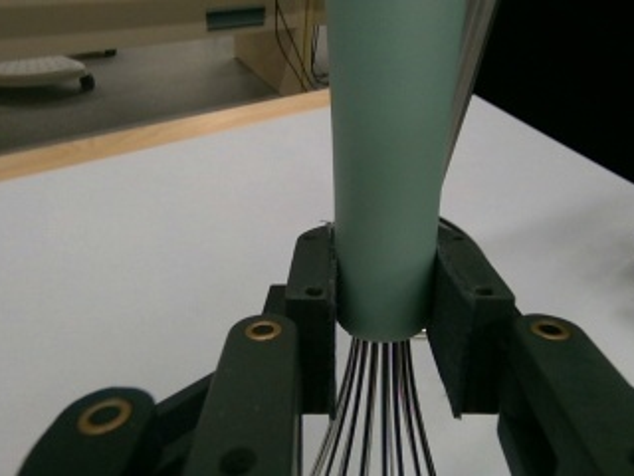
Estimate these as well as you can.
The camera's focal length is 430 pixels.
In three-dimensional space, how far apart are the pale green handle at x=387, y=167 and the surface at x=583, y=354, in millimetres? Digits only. 44
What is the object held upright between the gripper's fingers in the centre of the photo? It is a whisk.
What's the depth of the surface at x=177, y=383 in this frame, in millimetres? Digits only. 269
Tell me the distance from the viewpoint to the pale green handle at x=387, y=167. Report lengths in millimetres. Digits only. 80
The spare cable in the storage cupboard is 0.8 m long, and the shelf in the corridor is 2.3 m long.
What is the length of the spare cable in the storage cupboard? 0.8 m
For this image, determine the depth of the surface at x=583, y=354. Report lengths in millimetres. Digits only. 63
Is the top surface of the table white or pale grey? Yes, the table has a pale top surface.
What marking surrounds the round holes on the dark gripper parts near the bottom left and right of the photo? Brass-coloured rings
